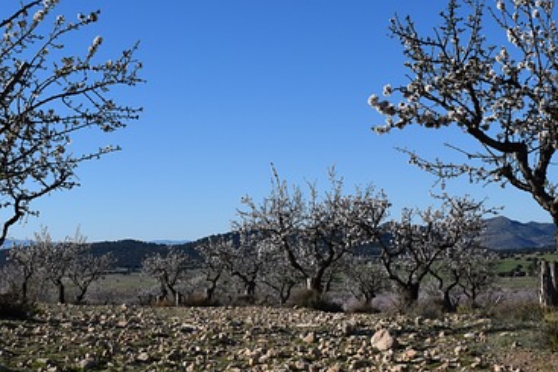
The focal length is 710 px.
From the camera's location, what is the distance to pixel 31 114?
14167mm

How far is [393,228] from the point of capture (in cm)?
3822

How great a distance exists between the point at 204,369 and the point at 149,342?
127 inches

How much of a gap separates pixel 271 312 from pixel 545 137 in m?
12.5

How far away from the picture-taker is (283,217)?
1565 inches

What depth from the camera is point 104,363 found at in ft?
42.2

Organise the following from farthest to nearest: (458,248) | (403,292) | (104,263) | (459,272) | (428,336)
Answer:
(104,263), (459,272), (458,248), (403,292), (428,336)

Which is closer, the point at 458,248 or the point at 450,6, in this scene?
the point at 450,6

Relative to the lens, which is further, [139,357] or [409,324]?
[409,324]

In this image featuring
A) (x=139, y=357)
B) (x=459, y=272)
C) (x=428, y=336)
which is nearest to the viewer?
(x=139, y=357)

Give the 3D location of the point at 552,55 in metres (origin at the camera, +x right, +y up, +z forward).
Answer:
(5.01, 2.41, 13.30)

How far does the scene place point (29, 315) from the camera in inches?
731

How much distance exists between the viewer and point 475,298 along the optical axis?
5350 centimetres

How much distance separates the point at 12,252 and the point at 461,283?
1422 inches

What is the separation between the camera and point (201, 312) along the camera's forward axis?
24274 mm

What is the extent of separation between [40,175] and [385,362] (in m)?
11.2

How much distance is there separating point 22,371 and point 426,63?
9170 millimetres

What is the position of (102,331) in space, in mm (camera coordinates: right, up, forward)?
(-4122, -3402, 16546)

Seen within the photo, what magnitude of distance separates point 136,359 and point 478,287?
44.7m

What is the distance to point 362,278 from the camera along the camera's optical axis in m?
58.8

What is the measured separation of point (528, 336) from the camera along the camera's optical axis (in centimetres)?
1421

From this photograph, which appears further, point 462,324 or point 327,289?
point 327,289

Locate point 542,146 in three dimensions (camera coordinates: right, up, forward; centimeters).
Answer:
(496, 76, 1378)
